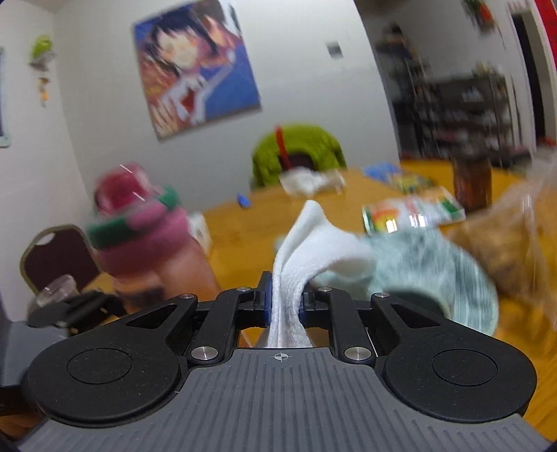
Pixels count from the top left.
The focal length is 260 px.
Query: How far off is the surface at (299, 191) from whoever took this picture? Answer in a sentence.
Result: It's roughly 0.6 meters from the lens.
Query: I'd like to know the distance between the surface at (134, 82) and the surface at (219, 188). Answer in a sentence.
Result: My estimate is 1.0 meters.
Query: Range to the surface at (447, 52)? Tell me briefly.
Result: Looks like 2.3 meters.
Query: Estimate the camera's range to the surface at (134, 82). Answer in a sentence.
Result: That's 1.4 meters.
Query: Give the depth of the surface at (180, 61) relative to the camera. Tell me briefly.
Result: Approximately 1.4 meters.
